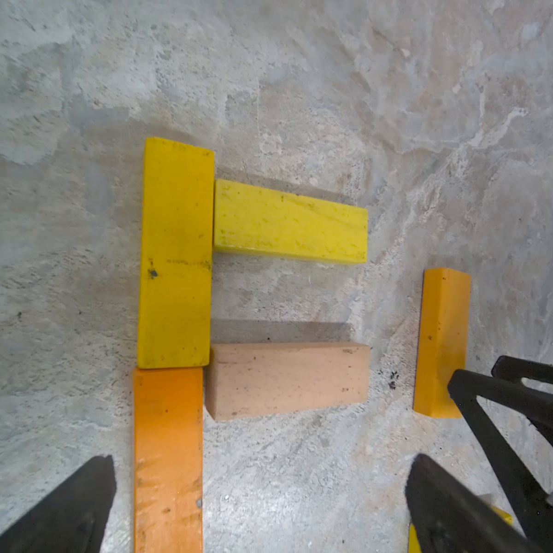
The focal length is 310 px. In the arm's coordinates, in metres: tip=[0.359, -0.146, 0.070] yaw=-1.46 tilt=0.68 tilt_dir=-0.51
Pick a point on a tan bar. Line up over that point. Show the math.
Tan bar: pixel (288, 380)
Spot straight below the gripper: (217, 421)
Offset right in the picture ≈ 0.034 m
Offset up in the picture ≈ 0.013 m
Picture right, in the arm's axes = (cos(yaw), sin(yaw)) = (cos(-1.46), sin(-1.46)) = (0.111, -0.994)
Picture up, in the arm's axes = (-sin(yaw), cos(yaw)) = (0.994, 0.111)
Move = offset right × picture right + offset up × picture up = 0.034 × (0.111, -0.994) + 0.013 × (0.994, 0.111) = (0.017, -0.032) m
Target = tip + move = (0.359, -0.146) + (0.017, -0.032) = (0.376, -0.178) m
Length of the move = √(0.017² + (-0.032)²) = 0.036 m
Lined up already (within 0.02 m)? 0.036 ≥ 0.02, so no
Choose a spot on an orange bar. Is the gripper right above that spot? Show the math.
Orange bar: pixel (168, 460)
Spot straight below the gripper: (217, 421)
Offset right in the picture ≈ -0.020 m
Offset up in the picture ≈ -0.012 m
Picture right, in the arm's axes = (cos(yaw), sin(yaw)) = (cos(-1.46), sin(-1.46)) = (0.111, -0.994)
Picture up, in the arm's axes = (-sin(yaw), cos(yaw)) = (0.994, 0.111)
Move = offset right × picture right + offset up × picture up = -0.020 × (0.111, -0.994) + (-0.012) × (0.994, 0.111) = (-0.014, 0.019) m
Target = tip + move = (0.359, -0.146) + (-0.014, 0.019) = (0.345, -0.127) m
Length of the move = √((-0.014)² + 0.019²) = 0.024 m
Lined up (within 0.02 m)? 0.024 ≥ 0.02, so no
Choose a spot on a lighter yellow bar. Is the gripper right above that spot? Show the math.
Lighter yellow bar: pixel (290, 222)
Spot straight below the gripper: (217, 421)
Offset right in the picture ≈ 0.035 m
Offset up in the picture ≈ 0.085 m
Picture right, in the arm's axes = (cos(yaw), sin(yaw)) = (cos(-1.46), sin(-1.46)) = (0.111, -0.994)
Picture up, in the arm's axes = (-sin(yaw), cos(yaw)) = (0.994, 0.111)
Move = offset right × picture right + offset up × picture up = 0.035 × (0.111, -0.994) + 0.085 × (0.994, 0.111) = (0.088, -0.025) m
Target = tip + move = (0.359, -0.146) + (0.088, -0.025) = (0.447, -0.171) m
Length of the move = √(0.088² + (-0.025)²) = 0.091 m
Lined up (within 0.02 m)? 0.091 ≥ 0.02, so no
